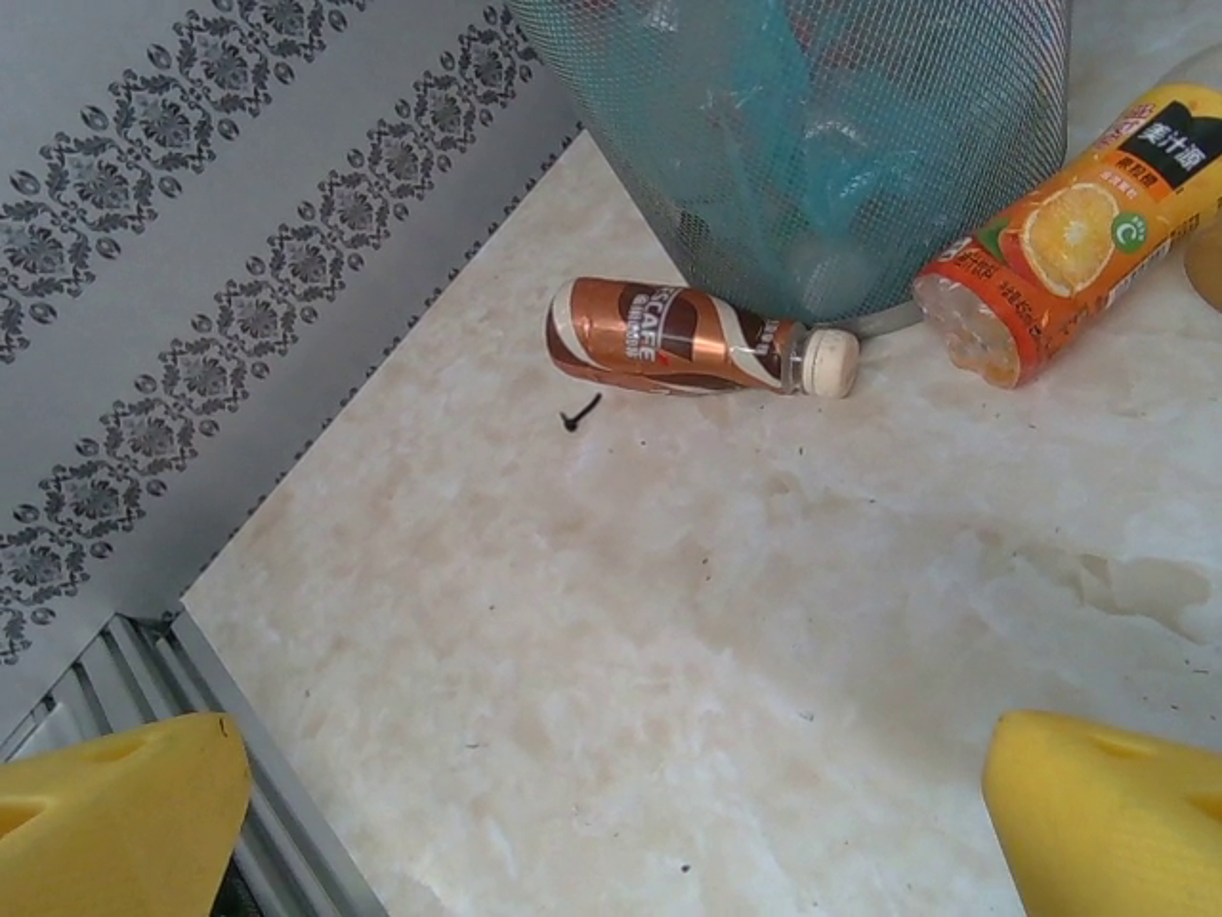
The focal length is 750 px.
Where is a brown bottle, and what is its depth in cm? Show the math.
Location: (617, 333)
Edges: (546, 326), (855, 360)
Size in pixels = √((855 − 546)² + (360 − 326)²) = 311 px
Physical size ≈ 16.4 cm
Distance from the camera = focal length × physical size ÷ size in pixels = 750 × 16.4 ÷ 311 = 39.5 cm
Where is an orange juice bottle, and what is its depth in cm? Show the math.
Location: (1012, 295)
Edges: (1062, 172), (1141, 272)
Size in pixels = √((1141 − 1062)² + (272 − 172)²) = 127 px
Physical size ≈ 5.2 cm
Distance from the camera = focal length × physical size ÷ size in pixels = 750 × 5.2 ÷ 127 = 30.7 cm
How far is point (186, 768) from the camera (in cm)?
8.2
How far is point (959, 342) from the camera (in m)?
0.33
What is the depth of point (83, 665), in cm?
56.5
